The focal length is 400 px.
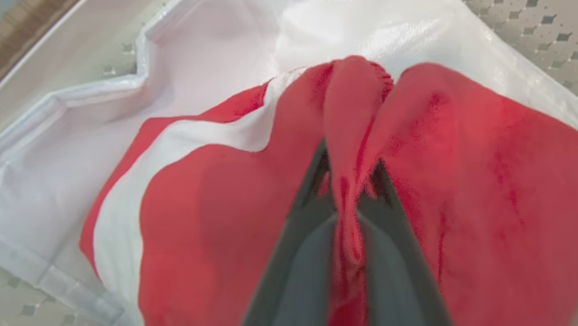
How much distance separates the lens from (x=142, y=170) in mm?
157

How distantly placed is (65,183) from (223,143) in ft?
0.25

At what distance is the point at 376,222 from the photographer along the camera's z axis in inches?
3.09

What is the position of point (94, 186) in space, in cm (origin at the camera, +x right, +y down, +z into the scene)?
(-8.7, 1.0, 19.0)

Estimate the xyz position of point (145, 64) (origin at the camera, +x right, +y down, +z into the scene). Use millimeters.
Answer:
(-62, -43, 176)

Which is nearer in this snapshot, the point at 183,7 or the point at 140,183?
the point at 140,183

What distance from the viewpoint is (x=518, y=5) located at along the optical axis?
0.637ft

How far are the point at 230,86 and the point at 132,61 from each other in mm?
58

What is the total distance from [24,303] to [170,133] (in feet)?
0.30

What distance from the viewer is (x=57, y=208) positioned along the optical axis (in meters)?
0.18

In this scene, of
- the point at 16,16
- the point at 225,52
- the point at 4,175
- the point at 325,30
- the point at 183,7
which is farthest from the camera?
the point at 325,30

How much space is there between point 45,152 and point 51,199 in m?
0.02

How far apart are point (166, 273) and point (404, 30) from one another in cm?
18.4

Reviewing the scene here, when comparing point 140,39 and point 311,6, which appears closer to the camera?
point 140,39

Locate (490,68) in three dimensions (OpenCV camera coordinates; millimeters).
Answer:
(117, -54, 214)

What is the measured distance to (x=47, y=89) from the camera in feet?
0.51

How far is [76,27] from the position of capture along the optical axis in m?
0.15

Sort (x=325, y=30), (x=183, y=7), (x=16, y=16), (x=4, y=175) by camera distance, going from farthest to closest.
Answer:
(x=325, y=30)
(x=183, y=7)
(x=4, y=175)
(x=16, y=16)

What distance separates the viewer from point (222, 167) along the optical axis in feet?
0.45

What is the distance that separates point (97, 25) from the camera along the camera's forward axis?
0.15 m

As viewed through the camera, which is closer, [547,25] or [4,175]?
[4,175]

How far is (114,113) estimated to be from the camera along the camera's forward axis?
0.18 m
